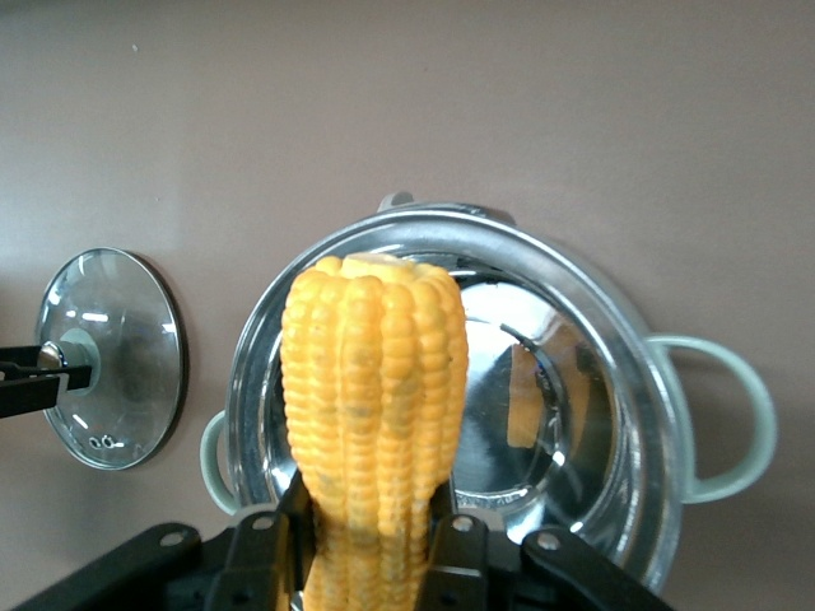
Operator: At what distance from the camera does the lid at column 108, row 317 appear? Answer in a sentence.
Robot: Measured from the camera, the lid at column 108, row 317 is 51.1 centimetres away.
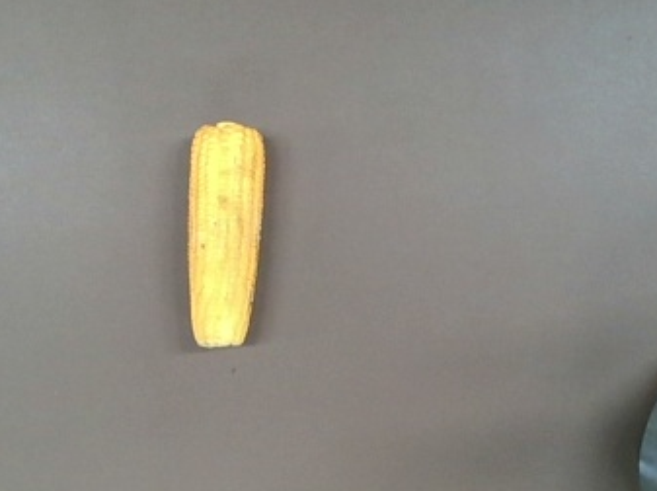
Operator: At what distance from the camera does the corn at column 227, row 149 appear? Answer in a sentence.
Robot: Measured from the camera, the corn at column 227, row 149 is 50.6 centimetres away.
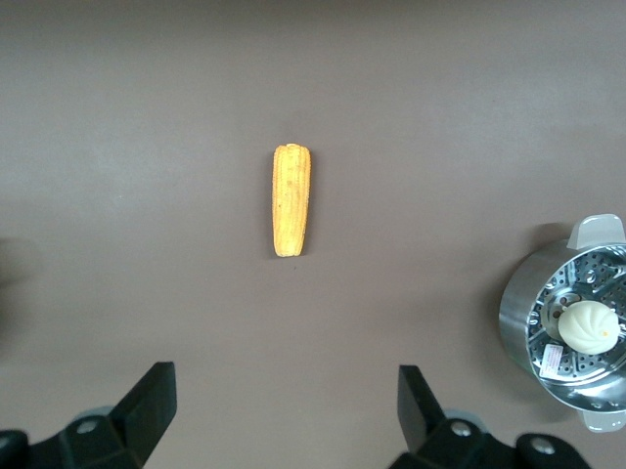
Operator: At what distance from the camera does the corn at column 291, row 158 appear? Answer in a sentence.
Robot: Measured from the camera, the corn at column 291, row 158 is 50.7 centimetres away.
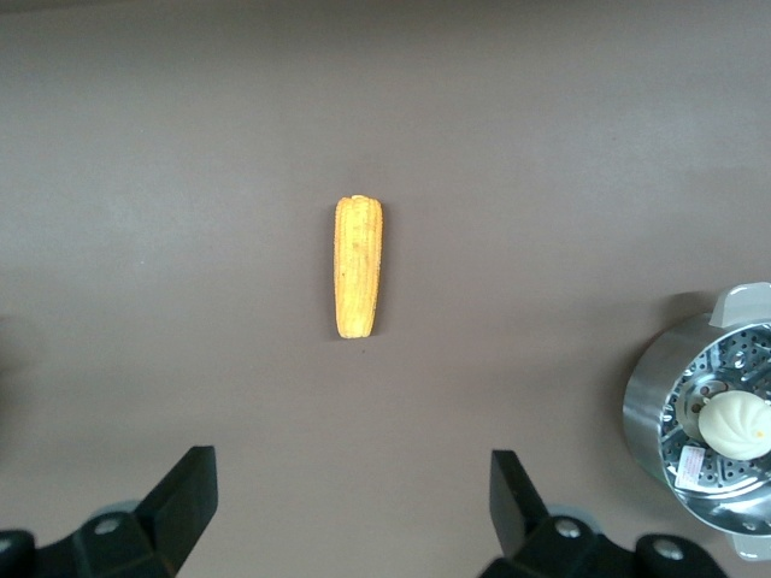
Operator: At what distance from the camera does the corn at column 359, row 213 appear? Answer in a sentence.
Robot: Measured from the camera, the corn at column 359, row 213 is 49.2 centimetres away.
